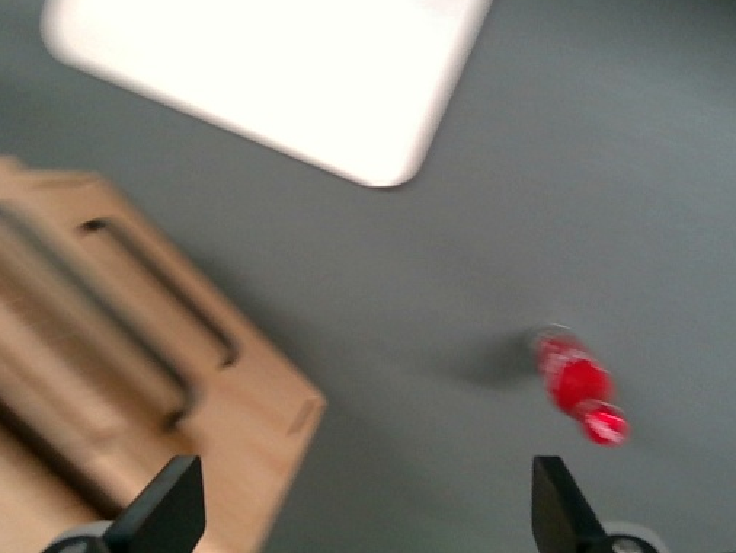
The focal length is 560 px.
The direct distance between the surface at (x=640, y=28) and the surface at (x=143, y=243) works out to 519 mm.
In this image, the depth of the surface at (x=659, y=492) is roughly 599 mm.
Between the surface at (x=640, y=28) and the surface at (x=502, y=434), the one that comes first in depth is the surface at (x=640, y=28).
Relative to the camera, the surface at (x=517, y=268) sits at a depth of 571 mm.
The surface at (x=496, y=106) has a depth from the camera of 545 mm.
The scene depth at the surface at (x=632, y=8) is 515 mm.
In this image, the depth of the surface at (x=143, y=243) is roughly 550 mm.
The direct distance between the surface at (x=632, y=8) and the surface at (x=502, y=434) works out to 449 mm.
